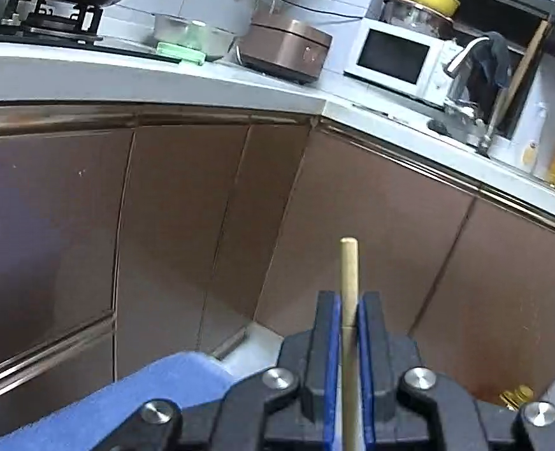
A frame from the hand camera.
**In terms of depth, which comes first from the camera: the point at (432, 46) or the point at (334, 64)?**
The point at (432, 46)

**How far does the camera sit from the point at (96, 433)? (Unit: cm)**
34.8 centimeters

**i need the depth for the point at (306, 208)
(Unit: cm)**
105.1 centimeters

